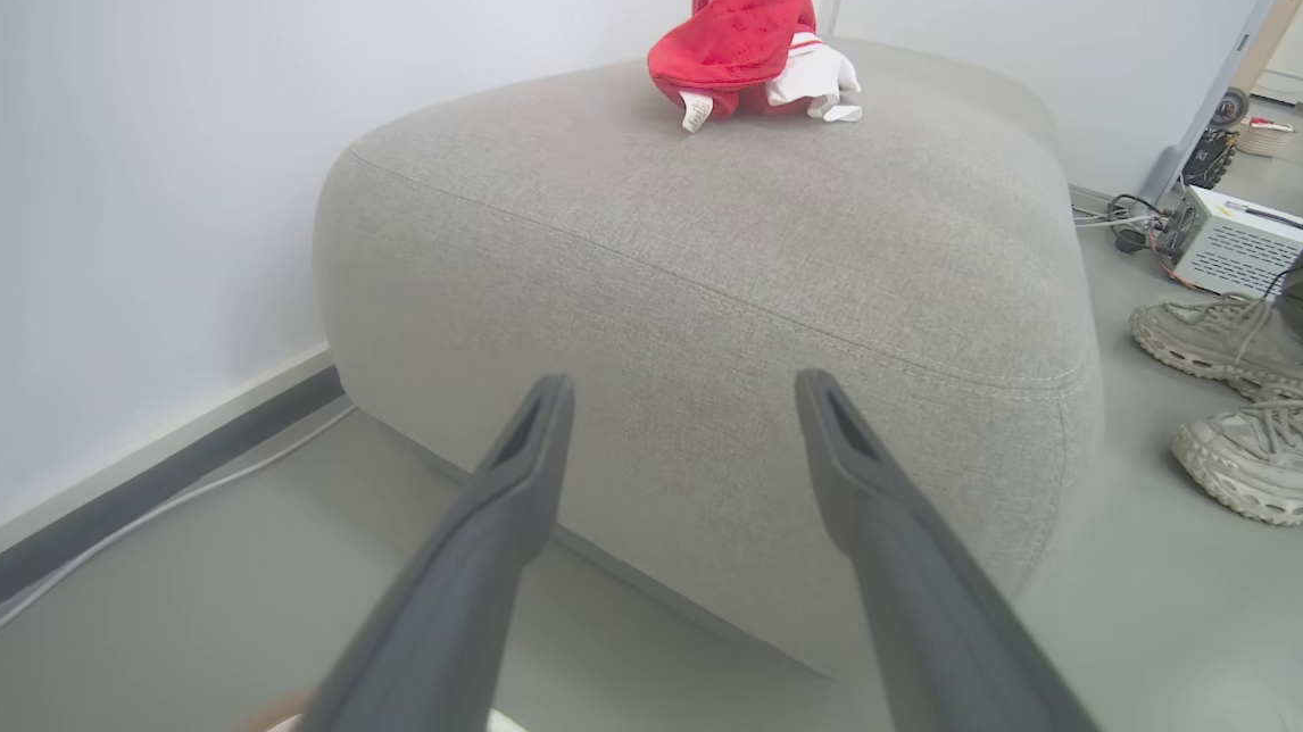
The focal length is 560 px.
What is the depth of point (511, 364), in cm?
34.8
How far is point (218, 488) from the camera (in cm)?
51.4
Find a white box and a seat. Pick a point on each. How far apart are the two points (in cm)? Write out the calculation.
White box: pixel (1235, 244), depth ≈ 109.7 cm
Seat: pixel (706, 232), depth ≈ 31.3 cm
Difference across the image ≈ 110.7 cm
Depth difference = 109.7 - 31.3 = 78.4 cm
Total distance = sqrt(difference across the image^2 + depth difference^2) = sqrt(110.7^2 + 78.4^2) = 135.7 cm
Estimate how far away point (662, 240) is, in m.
0.311
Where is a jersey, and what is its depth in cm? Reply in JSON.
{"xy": [740, 17], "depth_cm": 38.9}
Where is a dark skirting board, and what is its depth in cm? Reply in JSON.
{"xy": [143, 489], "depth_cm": 49.0}
